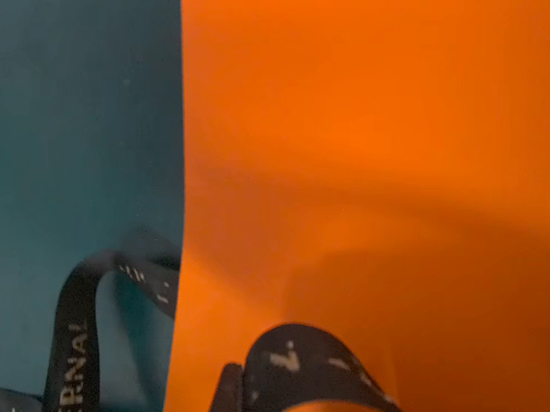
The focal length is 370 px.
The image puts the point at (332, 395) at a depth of 8.6 cm.
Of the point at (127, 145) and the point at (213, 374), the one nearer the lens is the point at (213, 374).
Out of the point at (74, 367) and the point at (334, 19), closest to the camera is the point at (334, 19).
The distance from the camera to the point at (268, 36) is 12.4 cm.
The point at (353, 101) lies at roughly 11.0 cm from the camera.
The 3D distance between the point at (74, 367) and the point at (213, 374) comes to 7.6 cm.
